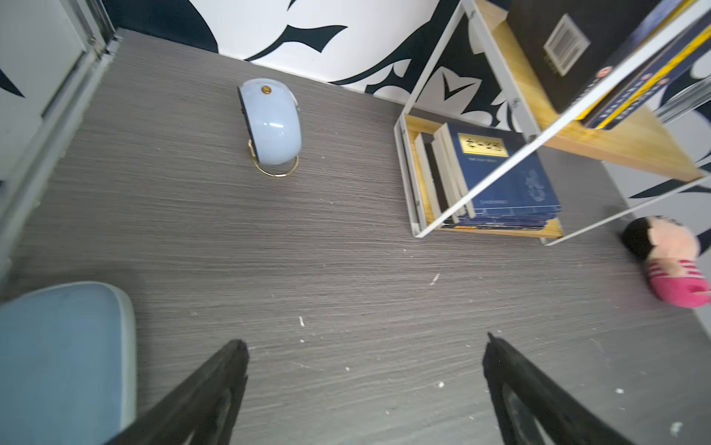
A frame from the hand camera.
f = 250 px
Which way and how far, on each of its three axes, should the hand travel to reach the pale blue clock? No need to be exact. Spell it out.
Left: four inches; up: two inches; forward: eight inches

